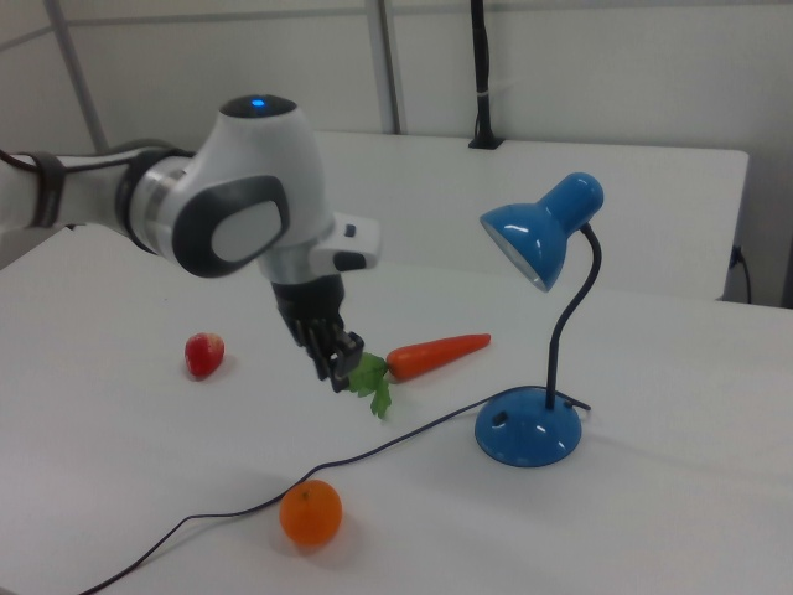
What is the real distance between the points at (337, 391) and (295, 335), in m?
0.082
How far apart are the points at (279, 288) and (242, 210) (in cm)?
14.9
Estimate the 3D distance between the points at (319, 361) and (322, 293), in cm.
13.7
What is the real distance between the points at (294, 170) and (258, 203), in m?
0.054
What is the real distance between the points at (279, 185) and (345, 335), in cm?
19.9
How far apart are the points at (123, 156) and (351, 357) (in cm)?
30.4
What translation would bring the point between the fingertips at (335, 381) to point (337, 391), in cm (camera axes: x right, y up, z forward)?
0.4, -1.0, -1.9
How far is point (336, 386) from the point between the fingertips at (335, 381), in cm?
2.4
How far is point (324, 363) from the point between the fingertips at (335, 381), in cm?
2.6
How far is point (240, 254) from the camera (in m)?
0.657
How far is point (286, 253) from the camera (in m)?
0.727
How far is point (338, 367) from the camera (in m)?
0.830
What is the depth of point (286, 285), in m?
0.773
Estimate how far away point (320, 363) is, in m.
0.889
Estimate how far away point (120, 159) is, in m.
0.689
